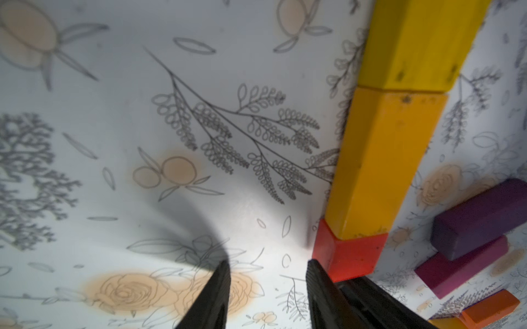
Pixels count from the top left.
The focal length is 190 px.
how far is the hand from the dark purple rectangular block at (481,216) at the finger tips 133 mm
Which lies nearer to the arm's fingertips, the magenta rectangular block at (462,265) or the long amber rectangular block at (385,147)? the long amber rectangular block
relative position of the red rectangular block at (350,253) wrt fingertips in gripper coords right: 41 mm, then up: 11 mm, then back: 1 mm
How far do I need to slide sideways to line up with the long yellow rectangular block at (419,42)? right: 43 mm
